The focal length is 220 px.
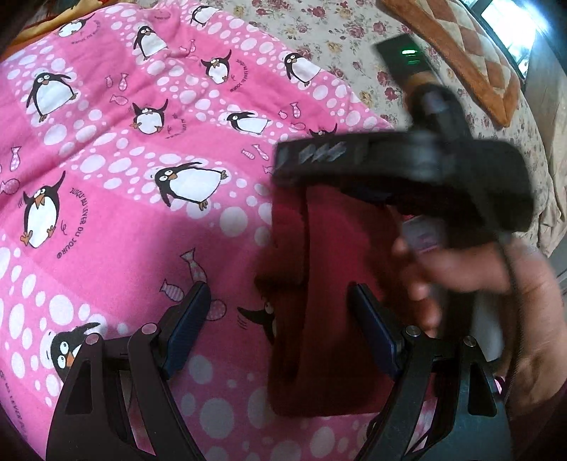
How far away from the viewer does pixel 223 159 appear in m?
0.173

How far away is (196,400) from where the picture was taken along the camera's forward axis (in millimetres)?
72

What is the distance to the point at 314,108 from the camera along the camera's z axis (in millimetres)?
263

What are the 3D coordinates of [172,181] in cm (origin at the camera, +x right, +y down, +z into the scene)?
(-7.7, -3.7, 13.9)

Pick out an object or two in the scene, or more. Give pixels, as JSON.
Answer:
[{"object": "floral bedsheet", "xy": [340, 38]}, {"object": "dark red garment", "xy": [329, 283]}]

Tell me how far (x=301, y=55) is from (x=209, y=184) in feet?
0.874

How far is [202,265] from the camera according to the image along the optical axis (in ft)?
0.374

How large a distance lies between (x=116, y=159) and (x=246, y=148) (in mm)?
121

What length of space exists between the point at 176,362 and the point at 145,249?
6.5 cm

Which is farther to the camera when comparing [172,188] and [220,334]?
[172,188]

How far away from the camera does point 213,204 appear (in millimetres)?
139

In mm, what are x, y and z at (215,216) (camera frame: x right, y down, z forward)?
(-41, -11, 136)

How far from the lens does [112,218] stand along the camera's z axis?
10.5 cm

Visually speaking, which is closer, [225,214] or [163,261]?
[163,261]

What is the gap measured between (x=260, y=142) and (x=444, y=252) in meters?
0.202

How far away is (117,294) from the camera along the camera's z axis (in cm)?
8.3

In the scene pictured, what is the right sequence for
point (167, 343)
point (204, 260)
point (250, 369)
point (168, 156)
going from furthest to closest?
point (168, 156) > point (204, 260) > point (250, 369) > point (167, 343)

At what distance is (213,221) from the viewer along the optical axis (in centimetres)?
13.3
